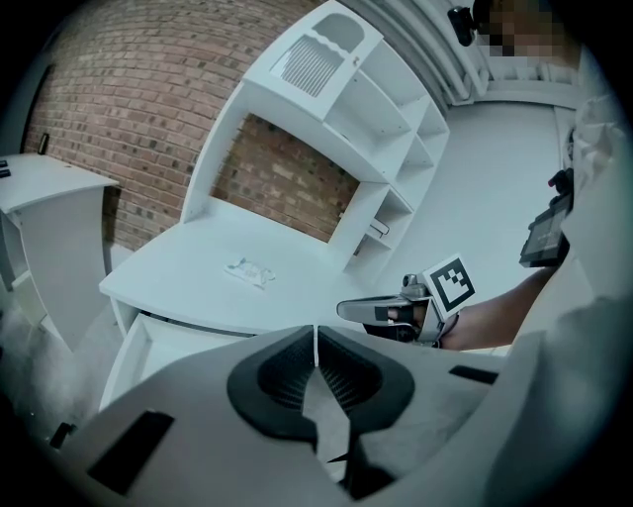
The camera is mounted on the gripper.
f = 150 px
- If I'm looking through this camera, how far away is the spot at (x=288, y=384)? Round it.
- 7 cm
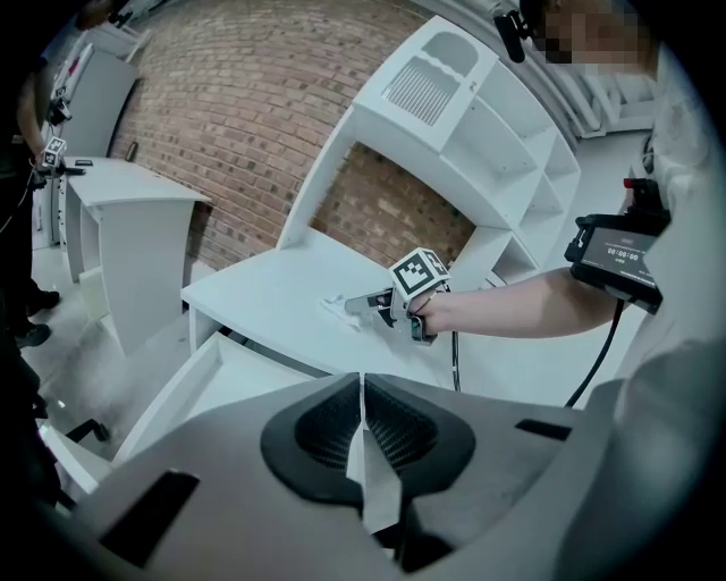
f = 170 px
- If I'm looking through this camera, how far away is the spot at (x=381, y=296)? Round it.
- 32 cm
